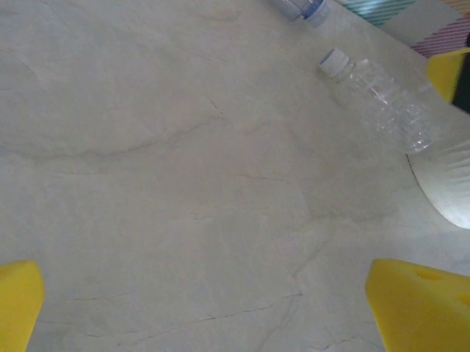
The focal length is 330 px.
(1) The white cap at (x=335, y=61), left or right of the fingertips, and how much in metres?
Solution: right 0.161 m
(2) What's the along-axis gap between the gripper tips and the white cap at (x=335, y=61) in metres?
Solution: 0.330 m
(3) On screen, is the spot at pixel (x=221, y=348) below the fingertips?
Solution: yes
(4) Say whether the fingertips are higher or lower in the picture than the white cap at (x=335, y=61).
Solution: lower
